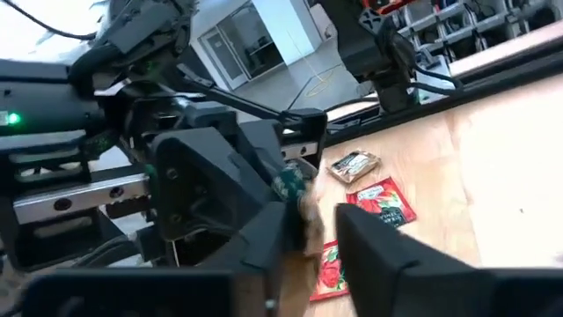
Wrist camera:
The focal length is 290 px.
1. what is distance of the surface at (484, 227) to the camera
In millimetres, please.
242 millimetres.
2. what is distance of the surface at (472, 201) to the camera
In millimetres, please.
270 millimetres.
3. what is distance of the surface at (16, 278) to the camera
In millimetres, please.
115 millimetres.
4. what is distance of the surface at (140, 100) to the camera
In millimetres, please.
181 millimetres.
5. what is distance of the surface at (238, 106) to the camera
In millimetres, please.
546 millimetres.
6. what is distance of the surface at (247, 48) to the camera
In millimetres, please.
4537 millimetres.
